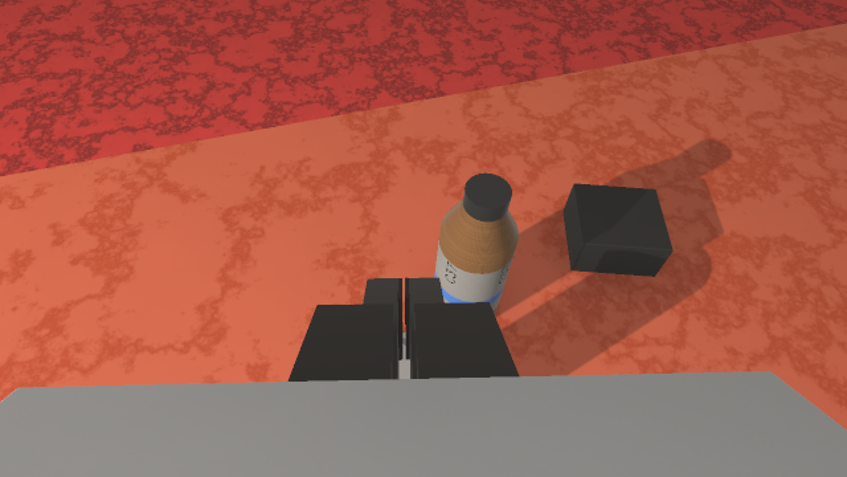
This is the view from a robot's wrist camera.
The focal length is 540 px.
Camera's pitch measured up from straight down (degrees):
37°
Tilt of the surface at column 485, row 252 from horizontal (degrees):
62°
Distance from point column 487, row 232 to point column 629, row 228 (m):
0.166 m
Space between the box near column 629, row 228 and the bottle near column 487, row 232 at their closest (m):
0.072 m
